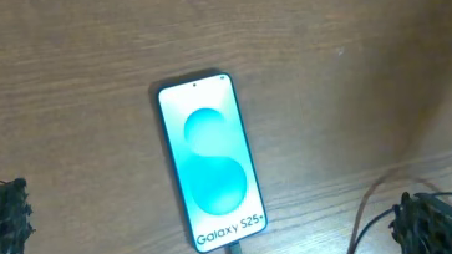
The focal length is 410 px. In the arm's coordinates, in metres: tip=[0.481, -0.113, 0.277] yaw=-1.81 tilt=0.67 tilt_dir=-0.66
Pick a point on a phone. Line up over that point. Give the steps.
Phone: pixel (201, 116)
Spot straight below the gripper: (119, 151)
Offset right in the picture ≈ 0.073 m
Offset up in the picture ≈ 0.033 m
Picture right, in the arm's axes = (cos(yaw), sin(yaw)) = (cos(-1.81), sin(-1.81)) = (-0.237, -0.972)
Picture up, in the arm's axes = (-sin(yaw), cos(yaw)) = (0.972, -0.237)
Move = offset right × picture right + offset up × picture up = 0.073 × (-0.237, -0.972) + 0.033 × (0.972, -0.237) = (0.015, -0.079) m
Target = tip + move = (0.481, -0.113) + (0.015, -0.079) = (0.496, -0.192) m
Length of the move = √(0.015² + (-0.079)²) = 0.080 m
Lined up before the move (within 0.02 m)? 0.080 ≥ 0.02, so no
